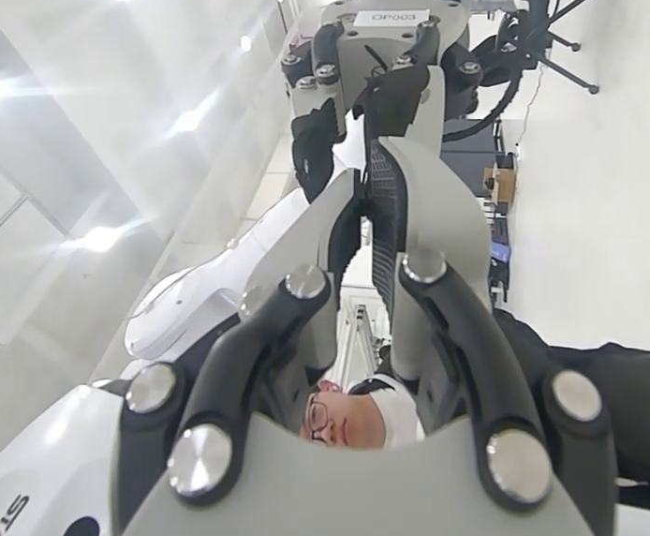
please estimate depth for the spot at pixel column 418, row 27 Answer: 0.16 m
What is the distance between the spot at pixel column 7, row 405 and the spot at pixel column 258, row 191, measured point to point? Answer: 3.34 m
From the camera, how far is the spot at pixel column 78, row 178? Answer: 3.98 m
Compute the depth of the spot at pixel column 143, row 344 in camera coordinates. Answer: 0.54 m
Give me the depth of the spot at pixel column 258, row 191. Answer: 5.97 m
